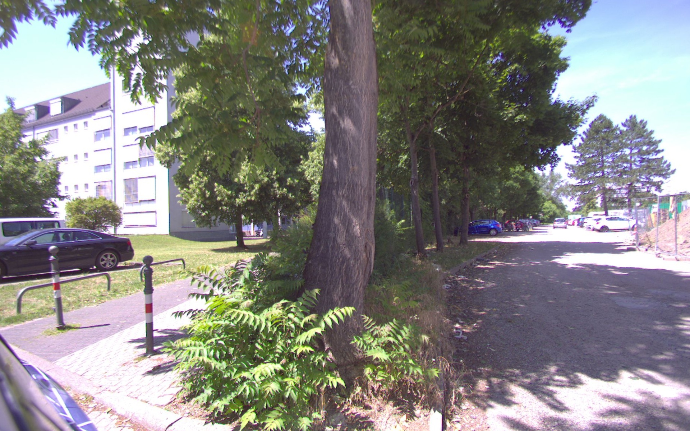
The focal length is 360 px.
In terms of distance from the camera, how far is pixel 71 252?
10294 millimetres

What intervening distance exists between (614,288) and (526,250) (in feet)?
29.2

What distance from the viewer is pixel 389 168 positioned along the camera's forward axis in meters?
15.8

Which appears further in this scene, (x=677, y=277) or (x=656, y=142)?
(x=656, y=142)

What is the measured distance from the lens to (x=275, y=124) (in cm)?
384

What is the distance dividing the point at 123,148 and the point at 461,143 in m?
32.7

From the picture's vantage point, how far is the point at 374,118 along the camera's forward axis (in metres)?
2.96

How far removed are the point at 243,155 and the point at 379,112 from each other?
59.8 inches

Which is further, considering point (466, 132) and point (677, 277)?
point (466, 132)

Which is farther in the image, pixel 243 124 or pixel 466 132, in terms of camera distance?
pixel 466 132

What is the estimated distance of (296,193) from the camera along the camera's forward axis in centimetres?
1847

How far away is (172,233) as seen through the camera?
3157 centimetres

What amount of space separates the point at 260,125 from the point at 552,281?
709 centimetres

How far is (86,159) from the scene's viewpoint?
36.4 metres

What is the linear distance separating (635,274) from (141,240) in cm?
2751

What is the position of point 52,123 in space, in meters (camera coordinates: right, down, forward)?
(-30.75, -9.47, 38.41)

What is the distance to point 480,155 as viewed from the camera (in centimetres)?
1460

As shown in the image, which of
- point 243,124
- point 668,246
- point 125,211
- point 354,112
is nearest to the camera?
point 354,112

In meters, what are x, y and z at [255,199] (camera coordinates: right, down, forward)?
(-3.88, -0.67, 16.50)

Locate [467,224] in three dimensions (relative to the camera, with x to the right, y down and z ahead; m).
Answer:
(5.77, 0.44, 16.13)

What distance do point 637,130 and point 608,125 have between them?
462 centimetres

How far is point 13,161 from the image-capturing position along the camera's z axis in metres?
19.9

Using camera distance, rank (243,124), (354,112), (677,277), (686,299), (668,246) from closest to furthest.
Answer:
1. (354,112)
2. (243,124)
3. (686,299)
4. (677,277)
5. (668,246)
